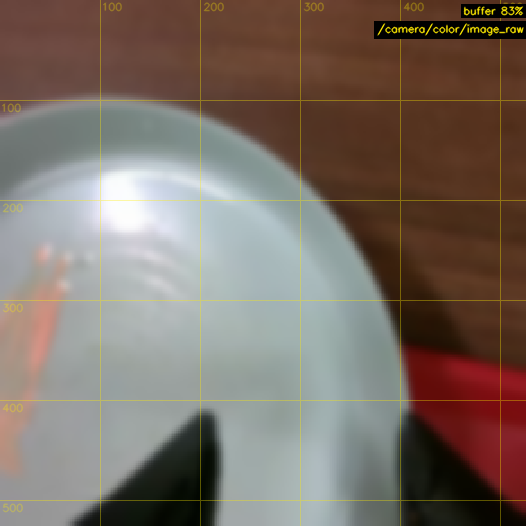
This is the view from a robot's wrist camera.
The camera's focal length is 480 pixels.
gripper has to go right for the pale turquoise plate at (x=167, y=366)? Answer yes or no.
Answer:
No.
